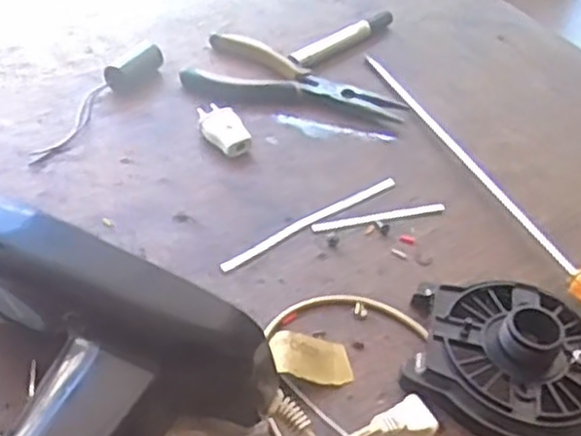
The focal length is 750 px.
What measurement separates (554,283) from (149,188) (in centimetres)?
29.5

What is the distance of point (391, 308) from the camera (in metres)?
0.486

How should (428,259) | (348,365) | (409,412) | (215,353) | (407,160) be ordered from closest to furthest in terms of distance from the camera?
(215,353), (409,412), (348,365), (428,259), (407,160)

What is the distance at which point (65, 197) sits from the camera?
0.540 m

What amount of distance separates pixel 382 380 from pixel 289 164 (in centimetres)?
20.3

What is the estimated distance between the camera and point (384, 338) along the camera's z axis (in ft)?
1.552

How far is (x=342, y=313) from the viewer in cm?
47.8

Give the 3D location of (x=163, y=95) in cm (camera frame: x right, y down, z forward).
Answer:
(-10.8, -10.4, 63.4)

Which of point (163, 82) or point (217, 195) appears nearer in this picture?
point (217, 195)

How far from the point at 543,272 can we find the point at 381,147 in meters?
0.164

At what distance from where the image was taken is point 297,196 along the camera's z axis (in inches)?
22.02

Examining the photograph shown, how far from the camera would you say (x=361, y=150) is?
60.3 centimetres

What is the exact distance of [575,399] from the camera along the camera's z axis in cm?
42.7

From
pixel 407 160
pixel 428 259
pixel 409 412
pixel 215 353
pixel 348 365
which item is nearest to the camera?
pixel 215 353

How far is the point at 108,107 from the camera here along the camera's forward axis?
61.4cm

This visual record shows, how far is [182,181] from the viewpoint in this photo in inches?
22.17

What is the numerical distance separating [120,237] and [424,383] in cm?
22.7

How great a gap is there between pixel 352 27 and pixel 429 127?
0.150 metres

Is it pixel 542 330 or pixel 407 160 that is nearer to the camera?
pixel 542 330

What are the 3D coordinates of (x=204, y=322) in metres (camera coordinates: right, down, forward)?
(-0.037, 0.046, 0.323)

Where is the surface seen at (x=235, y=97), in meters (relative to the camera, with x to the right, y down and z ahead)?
(-0.046, -0.101, 0.626)

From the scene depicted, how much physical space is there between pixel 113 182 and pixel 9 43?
0.208 m
